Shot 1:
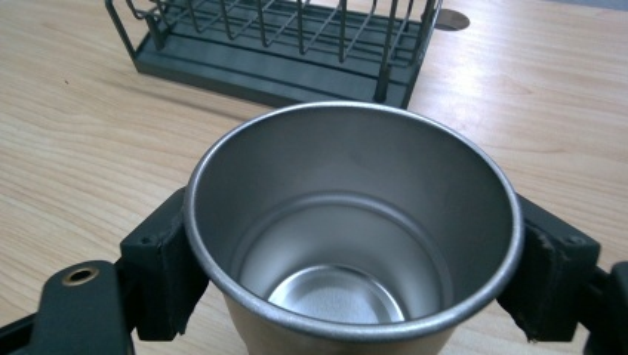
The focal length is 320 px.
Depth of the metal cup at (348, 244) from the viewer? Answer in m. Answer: About 0.125 metres
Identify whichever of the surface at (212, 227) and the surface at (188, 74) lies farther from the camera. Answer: The surface at (188, 74)
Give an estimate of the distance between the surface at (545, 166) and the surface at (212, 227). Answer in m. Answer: About 0.223 metres
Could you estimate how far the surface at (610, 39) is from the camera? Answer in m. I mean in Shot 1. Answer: About 0.310 metres
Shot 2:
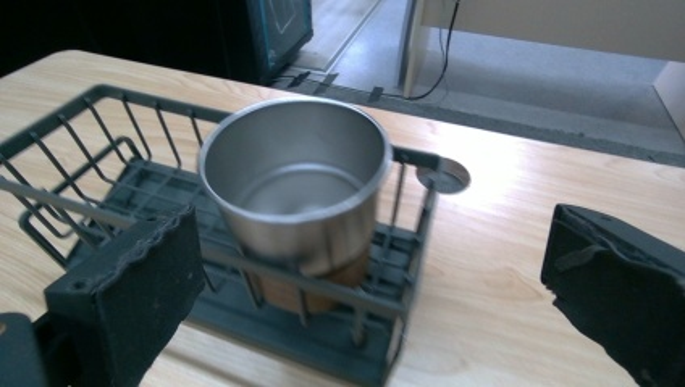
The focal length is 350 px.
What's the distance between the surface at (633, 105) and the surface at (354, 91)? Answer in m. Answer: About 1.345 metres
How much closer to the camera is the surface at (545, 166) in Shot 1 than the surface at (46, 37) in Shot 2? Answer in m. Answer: 0.869 metres
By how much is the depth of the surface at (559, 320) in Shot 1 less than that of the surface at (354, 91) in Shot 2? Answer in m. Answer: 1.655 metres
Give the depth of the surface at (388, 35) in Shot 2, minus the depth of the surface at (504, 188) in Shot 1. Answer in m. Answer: 2.123 metres
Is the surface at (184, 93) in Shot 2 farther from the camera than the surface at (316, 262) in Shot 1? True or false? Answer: True
